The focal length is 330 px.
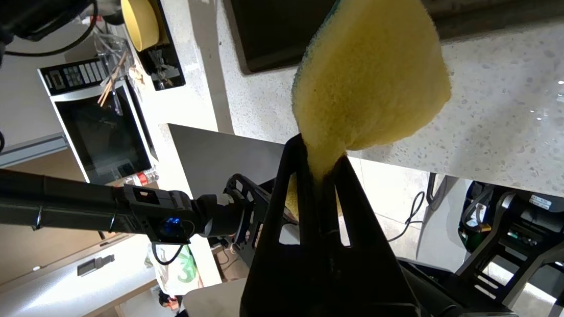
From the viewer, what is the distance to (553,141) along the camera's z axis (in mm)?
187

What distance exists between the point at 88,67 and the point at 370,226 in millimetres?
1346

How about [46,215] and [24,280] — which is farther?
[24,280]

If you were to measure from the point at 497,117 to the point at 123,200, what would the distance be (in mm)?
506

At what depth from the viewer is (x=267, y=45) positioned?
501mm

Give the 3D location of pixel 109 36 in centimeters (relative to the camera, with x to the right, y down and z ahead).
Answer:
(-57.7, -40.8, 109.4)

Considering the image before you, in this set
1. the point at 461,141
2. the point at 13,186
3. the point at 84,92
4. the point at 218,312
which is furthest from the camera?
the point at 84,92

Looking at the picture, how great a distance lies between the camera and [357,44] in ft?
0.32

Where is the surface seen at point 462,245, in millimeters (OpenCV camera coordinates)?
(536, 260, 969)

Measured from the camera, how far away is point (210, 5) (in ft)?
1.66

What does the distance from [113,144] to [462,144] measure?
133.6cm

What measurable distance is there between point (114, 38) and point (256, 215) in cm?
84.8

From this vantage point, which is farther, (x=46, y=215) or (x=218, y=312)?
(x=46, y=215)

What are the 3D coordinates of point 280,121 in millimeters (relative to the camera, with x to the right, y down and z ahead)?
(-1, -50, 435)

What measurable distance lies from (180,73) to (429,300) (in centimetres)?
64.6

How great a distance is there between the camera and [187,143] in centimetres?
122.3

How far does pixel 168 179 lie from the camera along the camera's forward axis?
4.576 feet

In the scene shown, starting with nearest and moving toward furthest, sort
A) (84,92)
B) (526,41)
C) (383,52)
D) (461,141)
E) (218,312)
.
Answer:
(383,52), (526,41), (461,141), (218,312), (84,92)

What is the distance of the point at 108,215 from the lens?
497 mm

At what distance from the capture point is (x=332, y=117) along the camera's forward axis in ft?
0.34

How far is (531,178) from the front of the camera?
203 millimetres

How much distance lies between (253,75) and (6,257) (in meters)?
3.15
